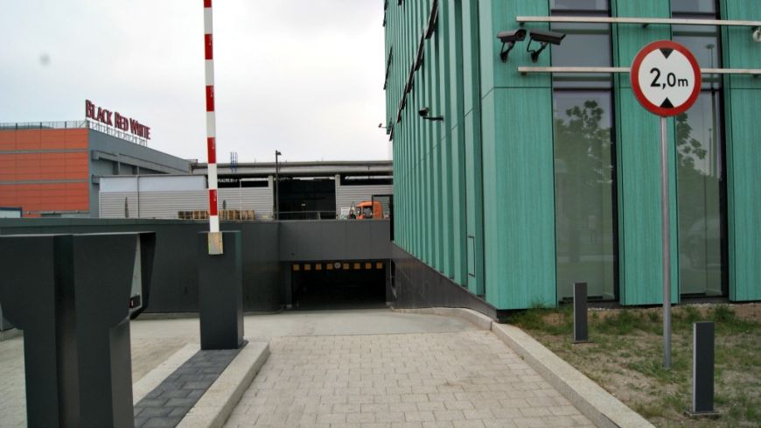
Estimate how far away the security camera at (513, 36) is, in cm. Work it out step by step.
Edge pixels: (497, 37), (526, 32)
True size ≈ 38.4 cm
Apparent size = √((526 - 497)² + (37 - 32)²) = 29 px
Focal length ≈ 540 px
Distance = focal length · true size / apparent size = 540 · 38.4 / 29 = 715.0 cm
